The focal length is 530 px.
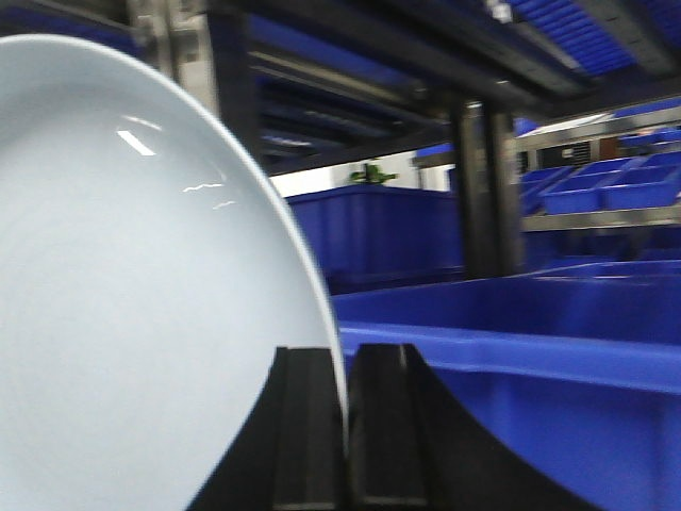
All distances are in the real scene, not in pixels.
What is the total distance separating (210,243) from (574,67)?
0.97 meters

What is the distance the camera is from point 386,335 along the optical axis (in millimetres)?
315

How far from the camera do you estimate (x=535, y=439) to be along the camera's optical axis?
270 mm

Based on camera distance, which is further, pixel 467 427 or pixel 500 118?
pixel 500 118

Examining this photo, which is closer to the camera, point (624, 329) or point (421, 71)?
point (624, 329)

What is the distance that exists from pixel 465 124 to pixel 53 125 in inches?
35.62

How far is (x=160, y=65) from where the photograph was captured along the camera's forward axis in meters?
0.47

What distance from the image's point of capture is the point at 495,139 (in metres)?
1.02

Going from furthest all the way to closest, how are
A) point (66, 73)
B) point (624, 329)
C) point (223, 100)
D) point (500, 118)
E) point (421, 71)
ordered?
point (500, 118)
point (421, 71)
point (624, 329)
point (223, 100)
point (66, 73)

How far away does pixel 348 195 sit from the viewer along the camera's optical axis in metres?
1.04

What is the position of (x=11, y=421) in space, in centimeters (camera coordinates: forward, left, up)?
(18.2, 11.4, -6.3)

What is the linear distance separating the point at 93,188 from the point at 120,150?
17 millimetres

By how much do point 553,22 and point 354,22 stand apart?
334 millimetres

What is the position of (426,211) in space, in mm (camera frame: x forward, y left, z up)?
(1165, -190, 60)

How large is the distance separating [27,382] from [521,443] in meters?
0.23

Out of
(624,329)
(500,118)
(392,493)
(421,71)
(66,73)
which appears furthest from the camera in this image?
(500,118)

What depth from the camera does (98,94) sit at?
162 millimetres

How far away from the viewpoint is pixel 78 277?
0.18 meters

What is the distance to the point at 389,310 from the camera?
60.3 cm

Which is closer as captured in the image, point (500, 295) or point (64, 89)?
point (64, 89)

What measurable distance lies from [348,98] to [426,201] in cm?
36.7

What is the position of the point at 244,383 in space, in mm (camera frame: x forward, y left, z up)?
(159, 29, -44)

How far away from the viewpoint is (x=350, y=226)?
1.04 m
